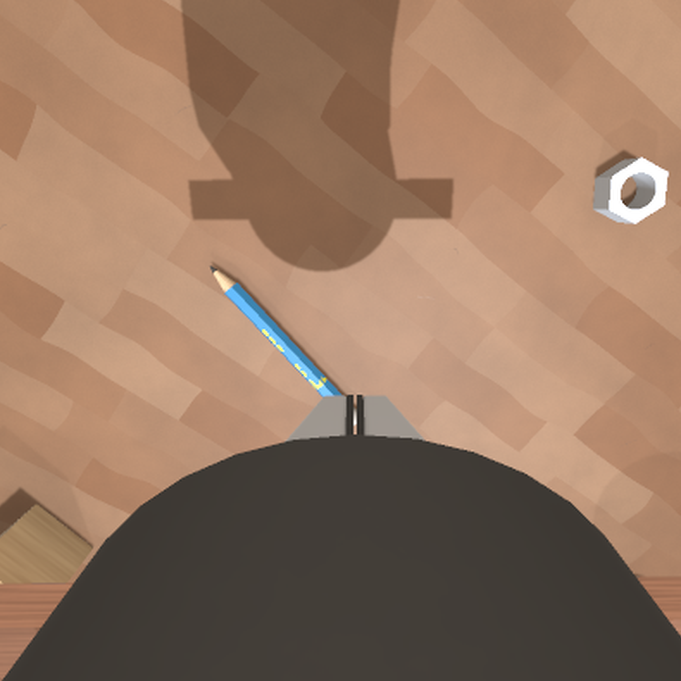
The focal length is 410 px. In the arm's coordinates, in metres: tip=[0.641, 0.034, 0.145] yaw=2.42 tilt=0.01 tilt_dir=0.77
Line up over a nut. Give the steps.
Nut: pixel (643, 197)
Going straight down, the gripper lands at: (354, 311)
Error right in the picture: about 0.140 m
Error up in the picture: about 0.059 m
Picture right, in the arm's axes = (cos(yaw), sin(yaw)) = (cos(2.42), sin(2.42)) = (-0.751, 0.661)
Picture up, in the arm's axes = (-sin(yaw), cos(yaw)) = (-0.661, -0.751)
Move = error right * picture right + error up * picture up = 0.140 * (-0.751, 0.661) + 0.059 * (-0.661, -0.751) = (-0.144, 0.048) m
Goal = tip + move = (0.641, 0.034) + (-0.144, 0.048) = (0.497, 0.082) m
Distance to move = sqrt((-0.144)^2 + 0.048^2) = 0.152 m
Already lined up (within 0.02 m)? 0.152 >= 0.02, so no
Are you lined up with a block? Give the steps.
Block: pixel (28, 554)
Going straight down, the gripper lands at: (354, 311)
Error right in the picture: about -0.182 m
Error up in the picture: about -0.132 m
Picture right, in the arm's axes = (cos(yaw), sin(yaw)) = (cos(2.42), sin(2.42)) = (-0.751, 0.661)
Picture up, in the arm's axes = (-sin(yaw), cos(yaw)) = (-0.661, -0.751)
Move = error right * picture right + error up * picture up = -0.182 * (-0.751, 0.661) + (-0.132) * (-0.661, -0.751) = (0.224, -0.021) m
Goal = tip + move = (0.641, 0.034) + (0.224, -0.021) = (0.865, 0.013) m
Distance to move = sqrt(0.224^2 + (-0.021)^2) = 0.225 m
Lined up (within 0.02 m)? 0.225 >= 0.02, so no
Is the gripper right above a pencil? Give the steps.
Pencil: pixel (276, 337)
Going straight down, the gripper lands at: (354, 311)
Error right in the picture: about -0.040 m
Error up in the picture: about -0.010 m
Picture right, in the arm's axes = (cos(yaw), sin(yaw)) = (cos(2.42), sin(2.42)) = (-0.751, 0.661)
Picture up, in the arm's axes = (-sin(yaw), cos(yaw)) = (-0.661, -0.751)
Move = error right * picture right + error up * picture up = -0.040 * (-0.751, 0.661) + (-0.010) * (-0.661, -0.751) = (0.037, -0.019) m
Goal = tip + move = (0.641, 0.034) + (0.037, -0.019) = (0.678, 0.015) m
Distance to move = sqrt(0.037^2 + (-0.019)^2) = 0.042 m
Lined up (within 0.02 m)? 0.042 >= 0.02, so no
